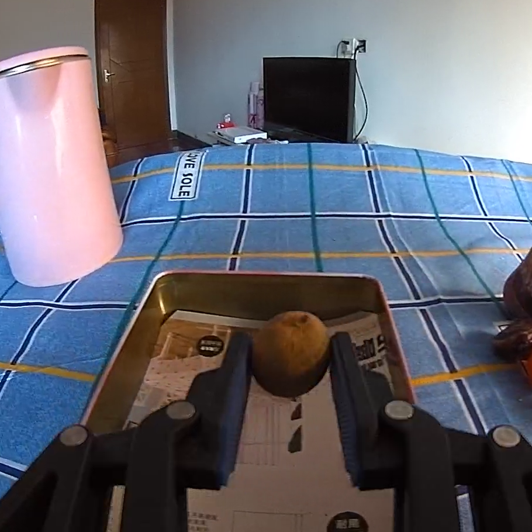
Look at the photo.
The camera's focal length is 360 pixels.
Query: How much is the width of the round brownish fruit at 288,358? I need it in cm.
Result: 2.3 cm.
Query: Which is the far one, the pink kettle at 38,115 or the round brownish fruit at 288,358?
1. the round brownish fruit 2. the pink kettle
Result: 2
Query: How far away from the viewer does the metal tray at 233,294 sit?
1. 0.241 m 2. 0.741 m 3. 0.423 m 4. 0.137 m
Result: 1
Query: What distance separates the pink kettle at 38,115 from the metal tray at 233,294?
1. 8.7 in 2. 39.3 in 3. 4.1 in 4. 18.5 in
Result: 1
